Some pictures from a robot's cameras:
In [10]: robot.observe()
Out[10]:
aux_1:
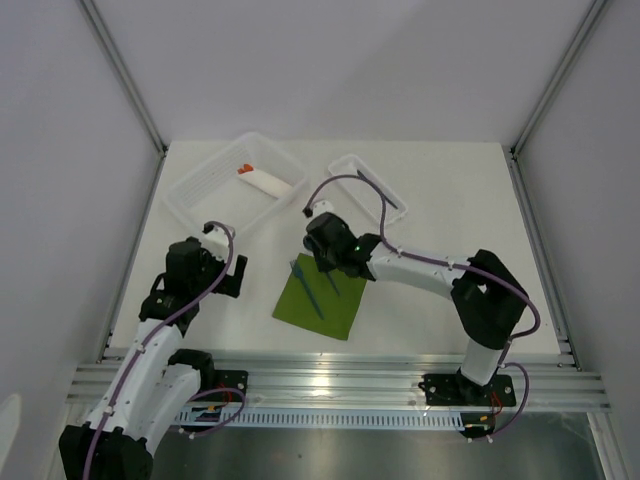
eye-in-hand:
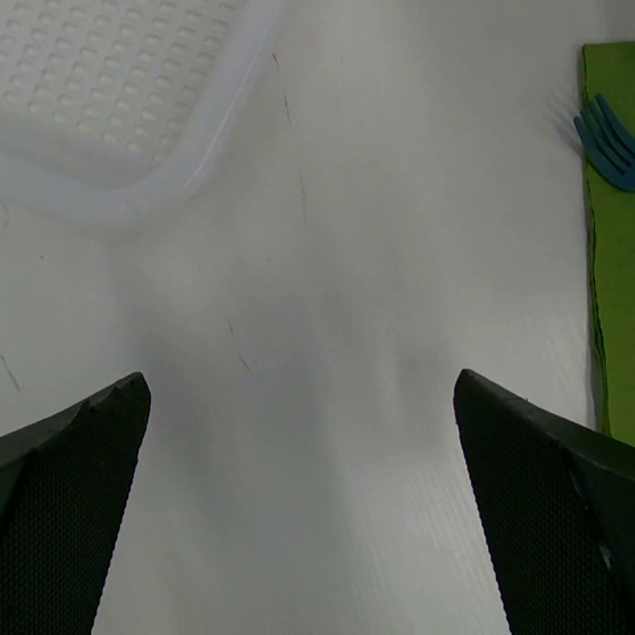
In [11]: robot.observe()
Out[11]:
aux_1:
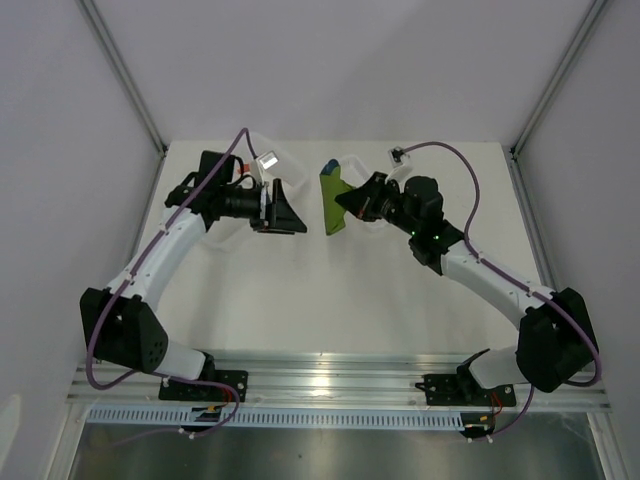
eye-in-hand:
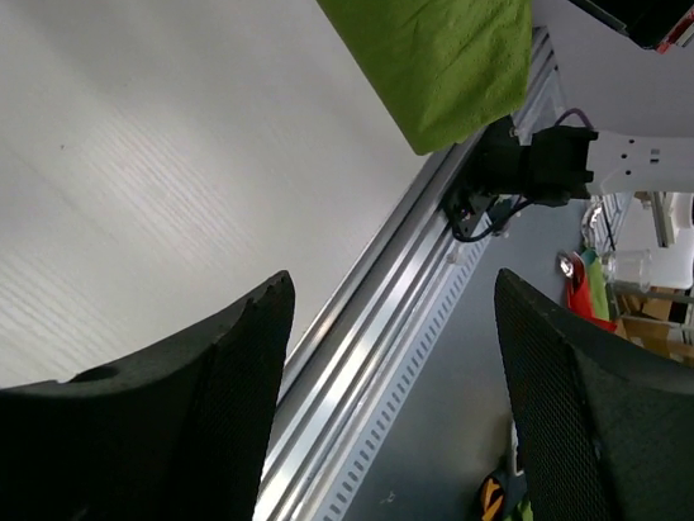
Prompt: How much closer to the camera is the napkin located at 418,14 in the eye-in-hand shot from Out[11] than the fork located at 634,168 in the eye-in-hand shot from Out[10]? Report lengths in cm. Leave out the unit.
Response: 8.4

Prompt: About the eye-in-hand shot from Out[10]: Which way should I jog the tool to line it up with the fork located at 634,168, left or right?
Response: right

